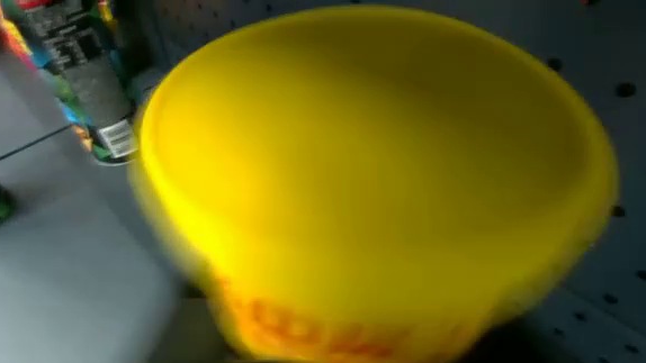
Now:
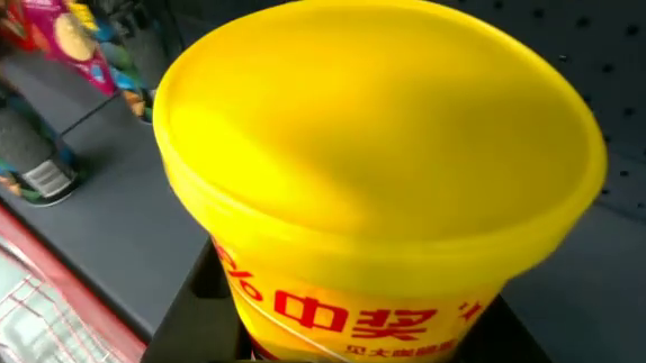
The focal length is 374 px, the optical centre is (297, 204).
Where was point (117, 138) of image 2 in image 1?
[60, 173]
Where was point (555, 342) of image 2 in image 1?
out of view
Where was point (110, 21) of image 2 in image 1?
[45, 47]
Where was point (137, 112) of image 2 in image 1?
[87, 148]
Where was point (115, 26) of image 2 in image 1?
[51, 53]
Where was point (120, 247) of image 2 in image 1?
[3, 322]
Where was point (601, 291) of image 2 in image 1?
out of view
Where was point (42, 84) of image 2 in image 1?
[14, 92]
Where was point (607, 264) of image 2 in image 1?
out of view
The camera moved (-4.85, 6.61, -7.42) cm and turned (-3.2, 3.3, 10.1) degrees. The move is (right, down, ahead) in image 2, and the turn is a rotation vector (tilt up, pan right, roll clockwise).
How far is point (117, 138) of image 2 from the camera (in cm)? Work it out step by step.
Same point in image 1: (60, 173)
Lens distortion: small
Without the rotation = (60, 173) rotated by (3.2, -3.3, -10.1) degrees = (24, 196)
Parallax in x = 24 − 117 = -93 px
Pixels from centre = 24 − 297 = -273 px
Depth = (focal length × move right − pixels from centre × move ahead) / parallax = (374 × (-4.85) − (-273) × (-7.42)) / (-93) = (-1813.9 − 2025.66) / (-93) = -3839.56 / (-93) = 41.3 cm
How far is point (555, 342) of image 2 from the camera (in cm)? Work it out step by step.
Same point in image 1: out of view, so can't triangulate
Depth ≈ 25.1 cm
